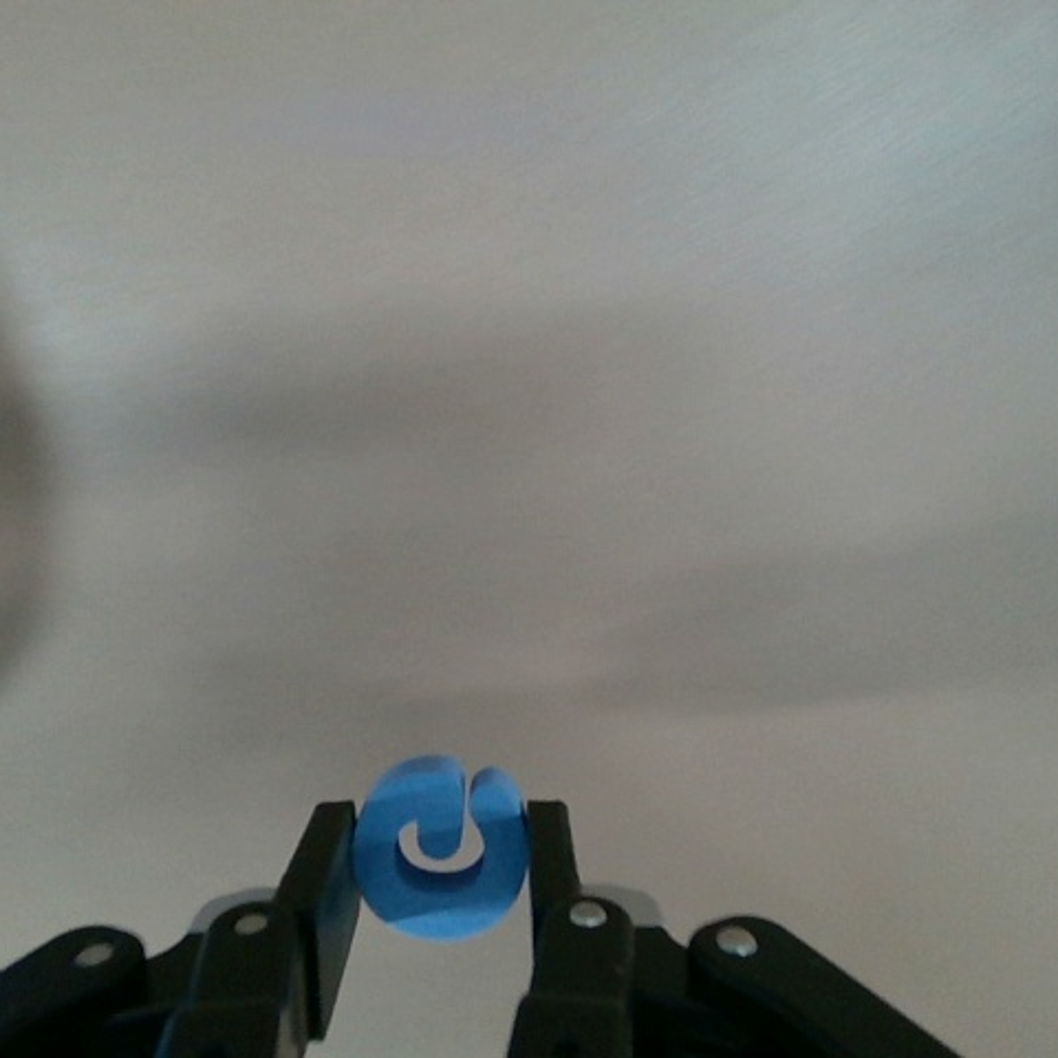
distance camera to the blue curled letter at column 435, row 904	14.2 centimetres.
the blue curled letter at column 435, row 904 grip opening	2.9 centimetres.
